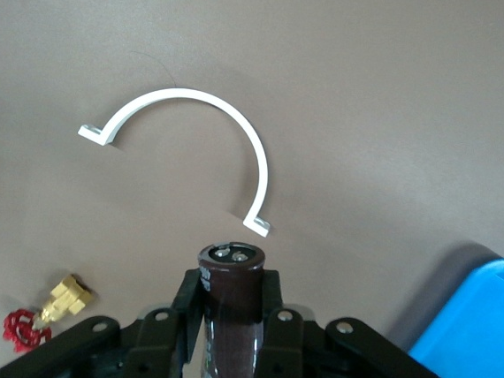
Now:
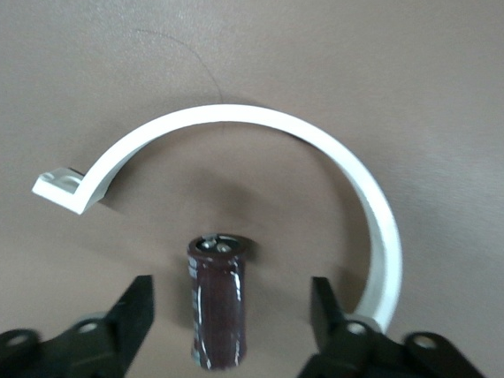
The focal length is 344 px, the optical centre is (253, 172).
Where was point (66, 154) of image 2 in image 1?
[91, 118]
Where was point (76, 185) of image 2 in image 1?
[98, 132]
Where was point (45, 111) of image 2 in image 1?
[80, 94]
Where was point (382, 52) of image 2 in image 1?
[257, 63]
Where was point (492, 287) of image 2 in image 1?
[326, 189]
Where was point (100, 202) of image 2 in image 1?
[110, 144]
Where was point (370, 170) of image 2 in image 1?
[256, 125]
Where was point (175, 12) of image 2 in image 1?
[150, 42]
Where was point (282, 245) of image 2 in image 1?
[211, 167]
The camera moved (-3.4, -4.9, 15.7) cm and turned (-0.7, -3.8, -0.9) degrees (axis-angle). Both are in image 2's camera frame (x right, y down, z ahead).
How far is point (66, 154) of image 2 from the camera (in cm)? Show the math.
In image 1: (91, 118)
Lens distortion: small
Corrected for the turn = (91, 118) rotated by (0.7, 3.8, 0.9) degrees = (119, 113)
Shift in x = 119 − 66 = 53 px
Pixels from centre = 119 − 253 = -134 px
Depth = (focal length × move right − pixels from centre × move ahead) / shift = (344 × (-3.4) − (-134) × 15.7) / 53 = (-1169.6 − (-2103.8)) / 53 = 934.2 / 53 = 17.6 cm
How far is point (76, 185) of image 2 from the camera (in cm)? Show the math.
In image 1: (98, 132)
Lens distortion: small
Corrected for the turn = (98, 132) rotated by (0.7, 3.8, 0.9) degrees = (125, 127)
Shift in y = 127 − 185 = -58 px
Pixels from centre = 127 − 172 = -45 px
Depth = (focal length × move down − pixels from centre × move ahead) / shift = (344 × (-4.9) − (-45) × 15.7) / (-58) = (-1685.6 − (-706.5)) / (-58) = -979.1 / (-58) = 16.9 cm
